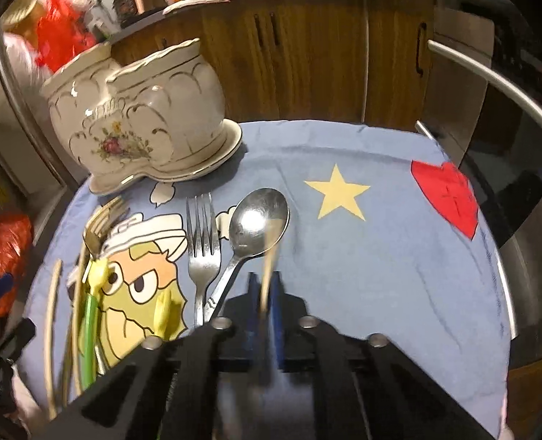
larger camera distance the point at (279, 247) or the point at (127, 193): the point at (127, 193)
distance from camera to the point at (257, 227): 14.2 centimetres
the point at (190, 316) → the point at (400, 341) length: 12.3 centimetres
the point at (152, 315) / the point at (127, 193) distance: 13.8 centimetres
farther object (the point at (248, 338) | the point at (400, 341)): the point at (400, 341)
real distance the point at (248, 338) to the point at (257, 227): 8.1 centimetres
